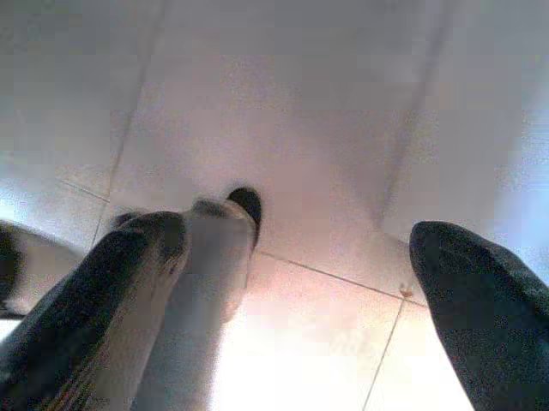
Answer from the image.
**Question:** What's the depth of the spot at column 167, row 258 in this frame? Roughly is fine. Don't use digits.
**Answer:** Eighty-eight millimetres.

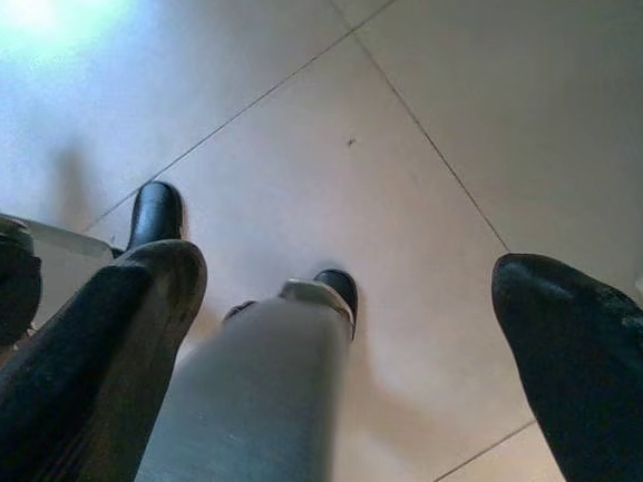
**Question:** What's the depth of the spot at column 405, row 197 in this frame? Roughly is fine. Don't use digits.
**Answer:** Six hundred millimetres.

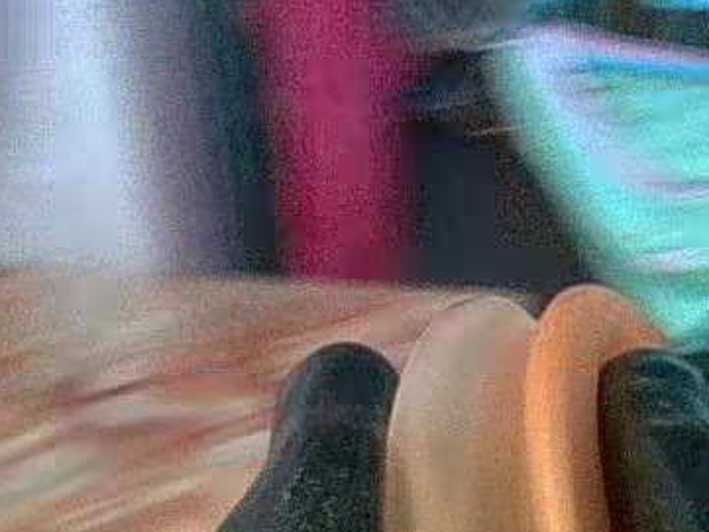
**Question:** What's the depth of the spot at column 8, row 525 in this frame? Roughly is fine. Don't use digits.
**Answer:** Three hundred twenty-two millimetres.

